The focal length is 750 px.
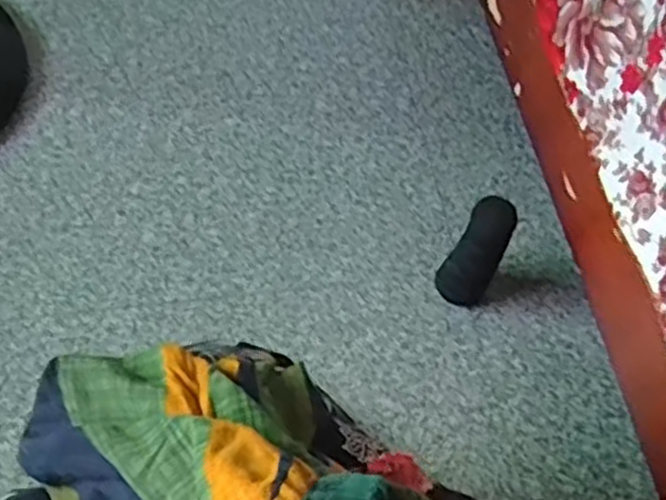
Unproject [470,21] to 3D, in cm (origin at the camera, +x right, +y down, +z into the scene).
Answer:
(22.2, -36.9, 121.3)

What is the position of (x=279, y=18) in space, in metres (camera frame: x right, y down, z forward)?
(-0.085, -0.368, 1.185)

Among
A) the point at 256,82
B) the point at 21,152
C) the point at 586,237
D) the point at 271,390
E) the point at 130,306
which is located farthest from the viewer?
the point at 256,82

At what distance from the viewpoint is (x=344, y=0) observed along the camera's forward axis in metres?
1.220

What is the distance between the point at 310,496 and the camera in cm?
21.9

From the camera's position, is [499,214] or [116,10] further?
[116,10]

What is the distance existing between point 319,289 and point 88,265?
0.969 ft

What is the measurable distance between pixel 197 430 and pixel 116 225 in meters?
0.672

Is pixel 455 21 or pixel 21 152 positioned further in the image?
pixel 455 21

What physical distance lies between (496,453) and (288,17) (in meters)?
0.731

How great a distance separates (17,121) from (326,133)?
1.431 ft

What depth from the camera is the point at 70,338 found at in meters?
0.886

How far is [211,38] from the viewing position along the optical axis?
3.756ft

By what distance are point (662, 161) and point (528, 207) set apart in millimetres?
373

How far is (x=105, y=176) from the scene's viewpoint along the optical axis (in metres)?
1.003

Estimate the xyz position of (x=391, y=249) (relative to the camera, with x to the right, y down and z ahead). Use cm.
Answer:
(7.7, -0.1, 99.7)

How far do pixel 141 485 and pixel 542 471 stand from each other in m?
0.631

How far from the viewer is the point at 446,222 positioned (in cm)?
103.4

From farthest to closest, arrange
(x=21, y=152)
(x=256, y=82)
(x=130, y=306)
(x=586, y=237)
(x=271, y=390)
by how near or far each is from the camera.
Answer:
(x=256, y=82) > (x=21, y=152) > (x=130, y=306) > (x=586, y=237) > (x=271, y=390)

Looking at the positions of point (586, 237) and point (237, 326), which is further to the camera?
point (237, 326)

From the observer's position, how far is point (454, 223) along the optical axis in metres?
1.034

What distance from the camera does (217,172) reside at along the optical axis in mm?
1024

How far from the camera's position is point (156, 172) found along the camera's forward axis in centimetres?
101.3
